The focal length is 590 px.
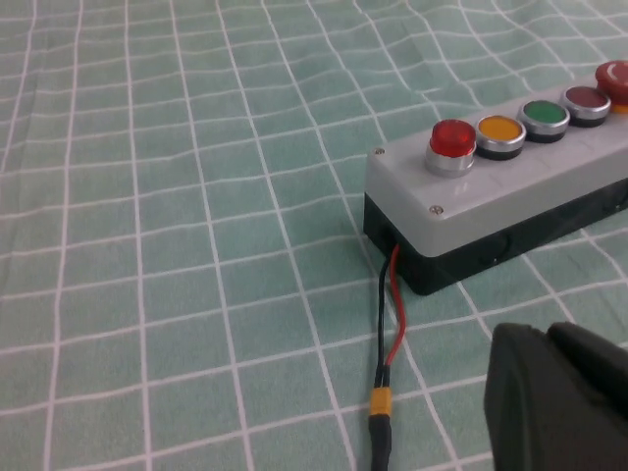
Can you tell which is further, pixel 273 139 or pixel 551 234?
pixel 273 139

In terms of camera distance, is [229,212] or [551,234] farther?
[229,212]

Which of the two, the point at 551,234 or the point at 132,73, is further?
the point at 132,73

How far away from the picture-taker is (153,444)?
0.976ft

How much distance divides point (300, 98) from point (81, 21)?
0.894 feet

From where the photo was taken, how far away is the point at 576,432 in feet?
0.26

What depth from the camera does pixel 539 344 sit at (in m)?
0.10

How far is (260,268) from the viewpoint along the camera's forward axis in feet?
1.23

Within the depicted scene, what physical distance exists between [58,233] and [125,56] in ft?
0.76

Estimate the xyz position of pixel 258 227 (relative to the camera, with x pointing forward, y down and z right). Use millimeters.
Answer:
(402, -11, -33)

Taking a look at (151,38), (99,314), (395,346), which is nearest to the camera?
(395,346)

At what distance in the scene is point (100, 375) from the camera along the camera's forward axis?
32.5 cm

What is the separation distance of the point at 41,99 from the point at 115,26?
0.449 ft

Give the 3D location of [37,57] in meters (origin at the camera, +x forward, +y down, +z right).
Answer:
(0.567, -0.176, -0.255)

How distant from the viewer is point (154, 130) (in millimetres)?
480

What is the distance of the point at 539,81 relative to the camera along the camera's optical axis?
50.8cm

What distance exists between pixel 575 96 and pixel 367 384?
21.4 centimetres

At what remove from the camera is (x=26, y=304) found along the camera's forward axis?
1.183 ft

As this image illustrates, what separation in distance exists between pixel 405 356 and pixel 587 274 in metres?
0.13

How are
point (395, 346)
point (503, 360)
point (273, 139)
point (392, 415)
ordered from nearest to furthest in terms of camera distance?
point (503, 360)
point (392, 415)
point (395, 346)
point (273, 139)

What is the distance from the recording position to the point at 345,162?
44.4 centimetres

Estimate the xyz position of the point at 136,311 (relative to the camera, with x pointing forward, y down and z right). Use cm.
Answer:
(35.5, 4.1, -10.1)

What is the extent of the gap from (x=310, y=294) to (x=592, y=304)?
164mm
